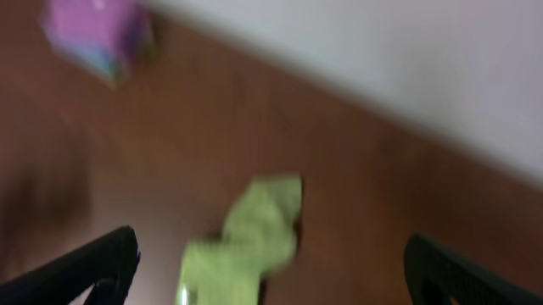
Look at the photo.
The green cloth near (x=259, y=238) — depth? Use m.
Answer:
0.484 meters.
